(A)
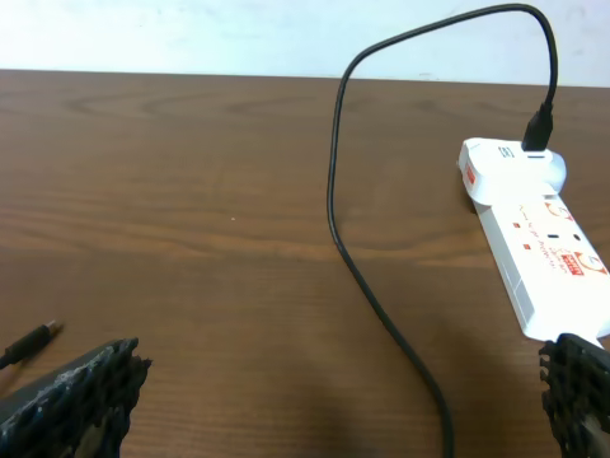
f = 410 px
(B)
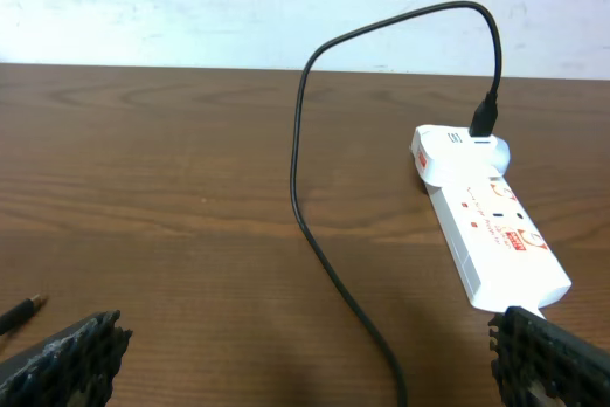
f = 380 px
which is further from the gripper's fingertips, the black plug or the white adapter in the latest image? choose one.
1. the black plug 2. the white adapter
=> 1.
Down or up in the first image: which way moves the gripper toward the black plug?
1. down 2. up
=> 2.
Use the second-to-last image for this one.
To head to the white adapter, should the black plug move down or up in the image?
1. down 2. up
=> 1.
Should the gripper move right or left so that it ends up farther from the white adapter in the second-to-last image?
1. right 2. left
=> 2.
